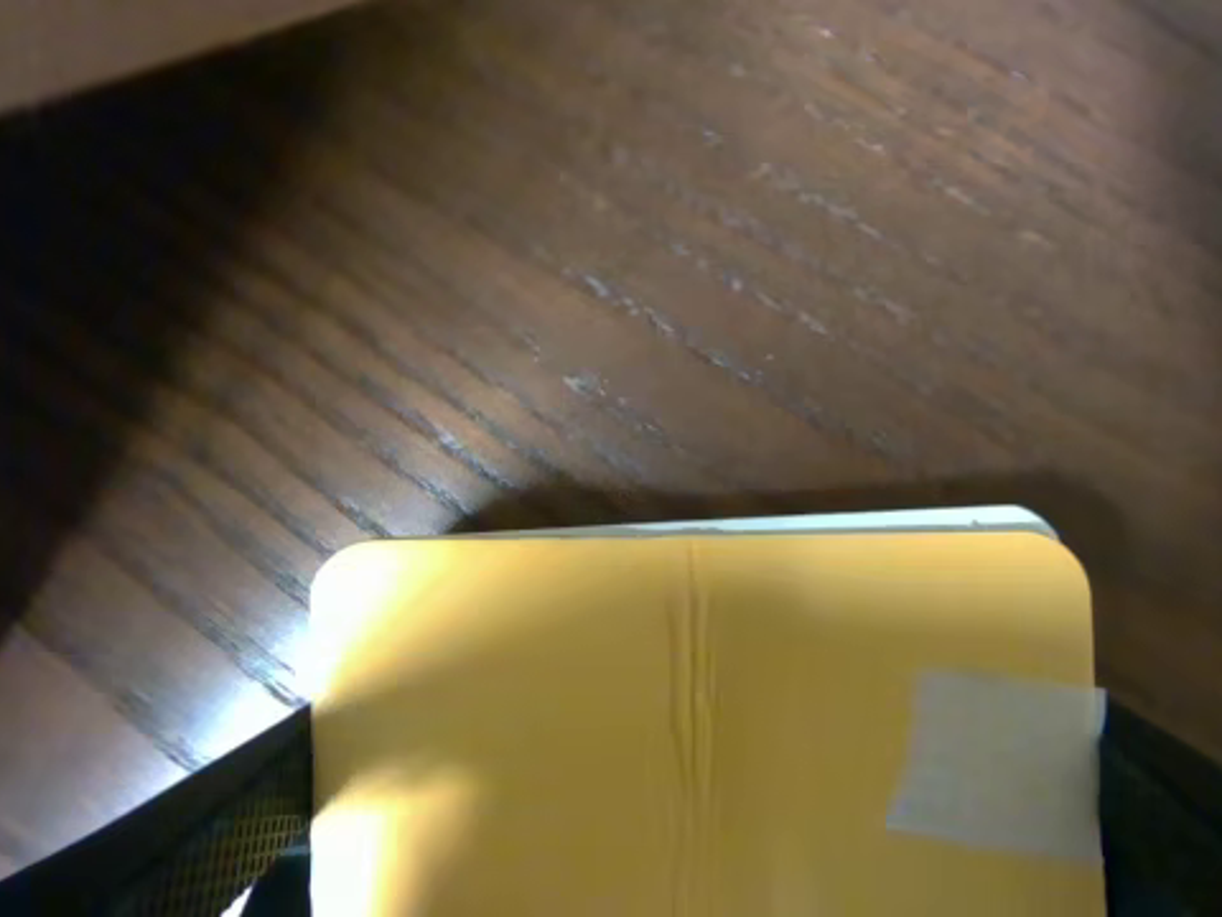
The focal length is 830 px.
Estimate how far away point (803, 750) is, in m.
0.084
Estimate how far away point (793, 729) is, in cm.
8.4
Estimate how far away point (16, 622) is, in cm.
11.0
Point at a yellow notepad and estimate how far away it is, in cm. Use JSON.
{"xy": [737, 724], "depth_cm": 8.4}
